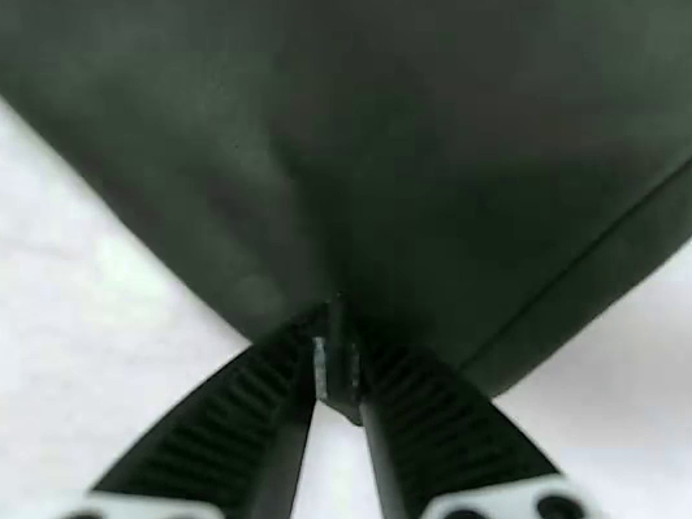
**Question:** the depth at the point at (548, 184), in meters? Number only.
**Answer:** 0.123

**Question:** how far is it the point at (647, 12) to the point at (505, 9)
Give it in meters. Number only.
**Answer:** 0.028

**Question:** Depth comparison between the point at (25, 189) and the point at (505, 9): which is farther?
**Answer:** point at (25, 189)

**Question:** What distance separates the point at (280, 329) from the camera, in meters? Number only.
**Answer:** 0.120

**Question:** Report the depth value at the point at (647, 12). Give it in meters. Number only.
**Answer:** 0.112

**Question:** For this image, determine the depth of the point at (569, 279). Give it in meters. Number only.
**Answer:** 0.128

